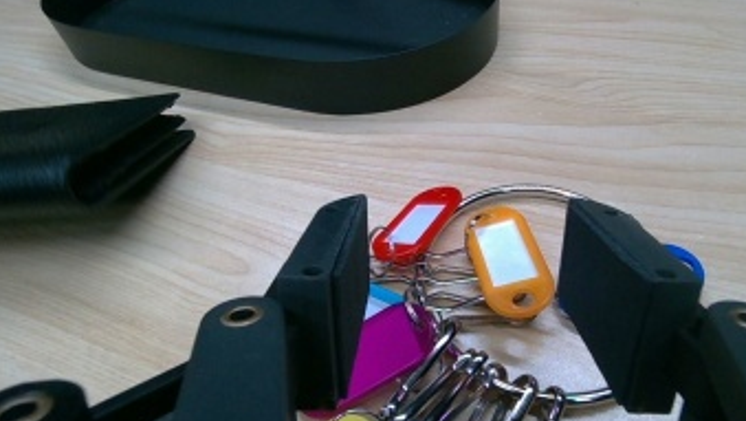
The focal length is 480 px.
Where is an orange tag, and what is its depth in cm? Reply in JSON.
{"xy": [513, 272], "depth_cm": 15.0}
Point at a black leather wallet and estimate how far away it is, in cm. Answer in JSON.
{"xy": [51, 159], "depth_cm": 17.5}
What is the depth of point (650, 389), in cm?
7.7
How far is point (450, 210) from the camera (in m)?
0.180
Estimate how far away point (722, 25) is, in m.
0.274
